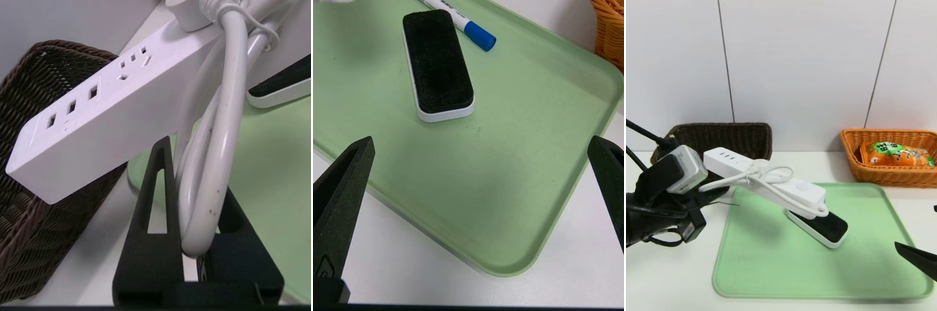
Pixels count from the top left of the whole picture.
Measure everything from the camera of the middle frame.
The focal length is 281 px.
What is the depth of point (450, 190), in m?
0.269
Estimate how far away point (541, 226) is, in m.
0.258
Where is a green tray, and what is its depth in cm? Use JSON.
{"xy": [523, 172], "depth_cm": 27.7}
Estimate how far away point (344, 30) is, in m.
0.335
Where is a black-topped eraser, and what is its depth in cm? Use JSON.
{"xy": [438, 60], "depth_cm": 28.3}
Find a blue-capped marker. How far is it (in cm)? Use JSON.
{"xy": [464, 23], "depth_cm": 32.6}
